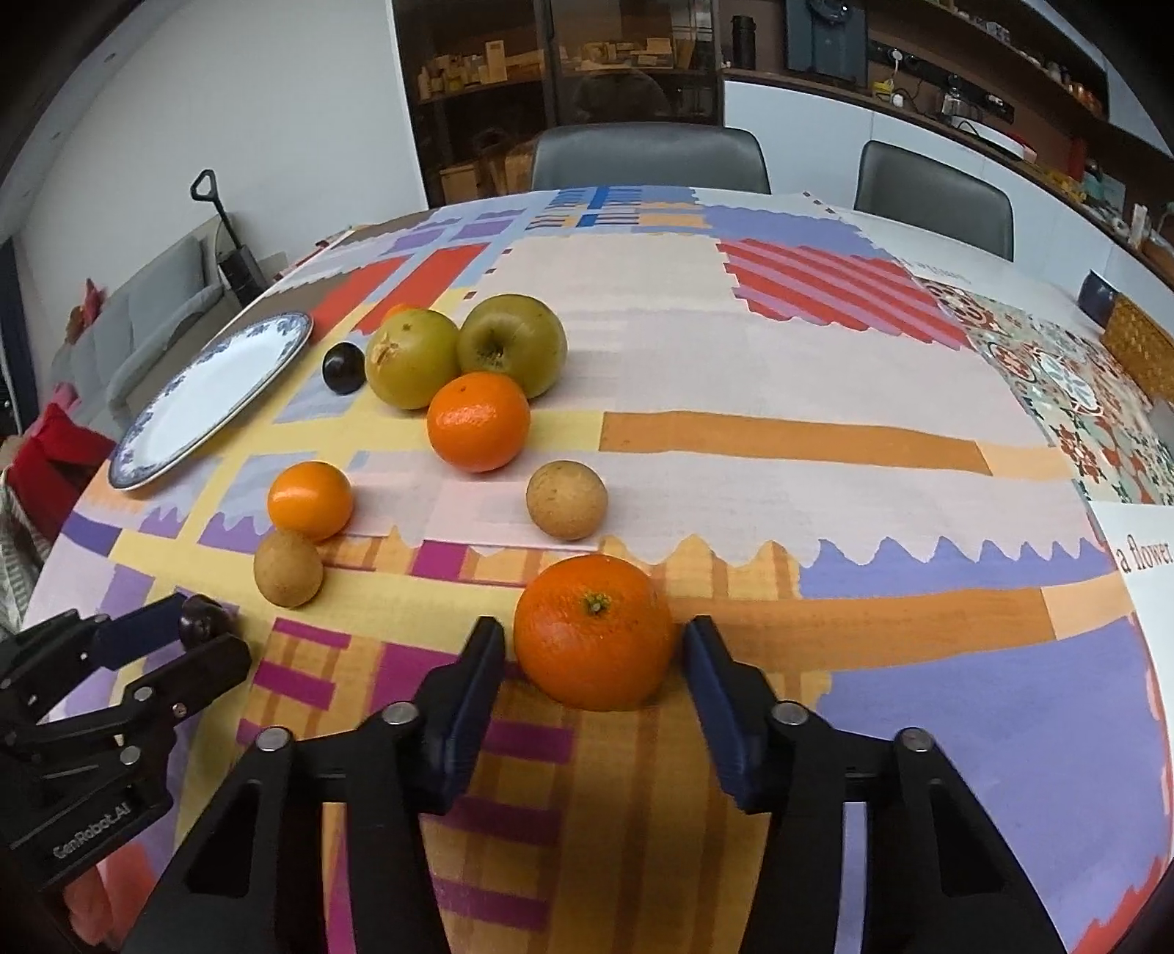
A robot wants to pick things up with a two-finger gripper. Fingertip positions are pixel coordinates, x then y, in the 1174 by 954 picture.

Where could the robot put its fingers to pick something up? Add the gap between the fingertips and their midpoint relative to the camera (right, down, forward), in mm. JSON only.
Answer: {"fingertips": [[483, 666], [701, 622]], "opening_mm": 63, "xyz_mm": [0, 39, 121]}

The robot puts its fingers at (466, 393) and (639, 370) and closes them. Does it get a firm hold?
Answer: No

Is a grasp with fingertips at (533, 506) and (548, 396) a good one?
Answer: No

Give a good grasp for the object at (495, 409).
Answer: [[399, 445], [589, 448]]

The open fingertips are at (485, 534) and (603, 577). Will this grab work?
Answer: No

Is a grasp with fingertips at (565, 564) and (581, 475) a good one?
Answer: Yes

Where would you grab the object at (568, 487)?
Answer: [[473, 556], [657, 475]]

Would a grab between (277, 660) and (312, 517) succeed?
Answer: Yes

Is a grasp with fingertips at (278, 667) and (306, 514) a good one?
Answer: Yes

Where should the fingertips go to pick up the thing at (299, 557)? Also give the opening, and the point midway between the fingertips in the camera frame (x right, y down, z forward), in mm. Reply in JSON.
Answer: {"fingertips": [[299, 657], [302, 521]], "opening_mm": 63, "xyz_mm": [-111, 29, 142]}

